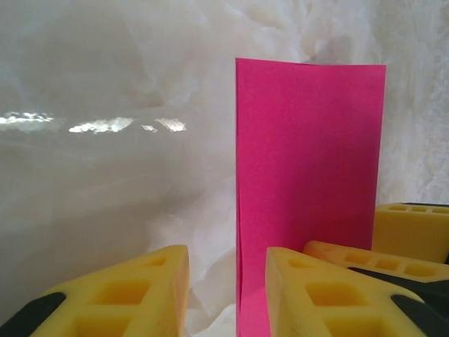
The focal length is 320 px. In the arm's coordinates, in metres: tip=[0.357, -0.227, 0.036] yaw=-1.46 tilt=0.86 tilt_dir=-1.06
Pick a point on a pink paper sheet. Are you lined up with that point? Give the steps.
Pink paper sheet: at (309, 120)
Going straight down, the gripper lands at: (183, 239)
Gap right in the image ~ 0.068 m
Gap up in the image ~ 0.038 m
Image right, in the arm's axes = (cos(yaw), sin(yaw)) = (cos(-1.46), sin(-1.46)) = (0.111, -0.994)
Image up, in the arm's axes = (-sin(yaw), cos(yaw)) = (0.994, 0.111)
Move = gap right * image right + gap up * image up = 0.068 * (0.111, -0.994) + 0.038 * (0.994, 0.111) = (0.045, -0.063) m
Goal = tip + move = (0.357, -0.227) + (0.045, -0.063) = (0.402, -0.290) m
Distance to move = sqrt(0.045**2 + (-0.063)**2) = 0.077 m
Lined up (within 0.02 m)? 0.077 >= 0.02, so no
